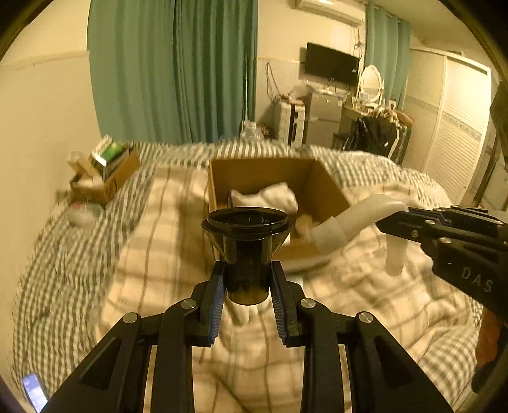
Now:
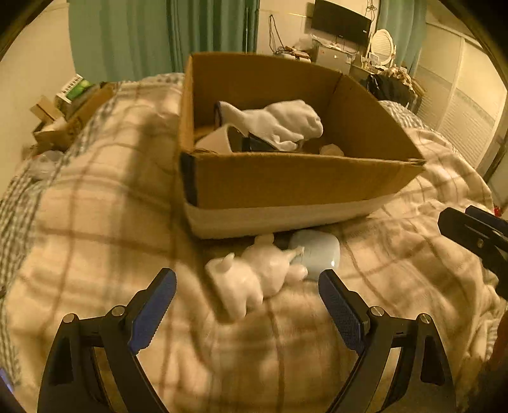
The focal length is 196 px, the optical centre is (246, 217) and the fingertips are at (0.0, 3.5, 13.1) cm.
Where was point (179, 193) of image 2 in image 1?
[210, 254]
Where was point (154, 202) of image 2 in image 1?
[196, 259]
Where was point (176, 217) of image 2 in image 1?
[208, 268]
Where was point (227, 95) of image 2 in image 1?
[235, 183]
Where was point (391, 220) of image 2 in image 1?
[343, 265]
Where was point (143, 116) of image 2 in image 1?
[177, 196]
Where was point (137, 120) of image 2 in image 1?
[173, 200]
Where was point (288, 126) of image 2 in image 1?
[275, 207]
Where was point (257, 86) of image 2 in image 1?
[255, 176]
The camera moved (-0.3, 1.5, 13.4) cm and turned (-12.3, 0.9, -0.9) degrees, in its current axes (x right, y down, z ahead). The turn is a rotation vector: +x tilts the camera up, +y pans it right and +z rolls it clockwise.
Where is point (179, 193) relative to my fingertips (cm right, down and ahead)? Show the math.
Match in image 1: (210, 254)
Lens distortion: too large to triangulate
Depth ≈ 17.3 cm
Right of the camera ≈ -6.2 cm
Down from the camera ≈ -2.2 cm
Offset = (right, down, depth) - fingertips = (-6.2, -2.2, 17.3) - (0.0, 3.5, 13.1) = (-6.2, -5.7, 4.2) cm
If I closed now, would that point be between the fingertips? no
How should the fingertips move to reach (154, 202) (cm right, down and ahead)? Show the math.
Match in image 1: (196, 259)
Lens distortion: too large to triangulate
Depth ≈ 15.1 cm
Right of the camera ≈ -7.7 cm
Down from the camera ≈ -1.2 cm
Offset = (right, down, depth) - fingertips = (-7.7, -1.2, 15.1) - (0.0, 3.5, 13.1) = (-7.7, -4.7, 2.0) cm
If I closed now, would that point be between the fingertips? no
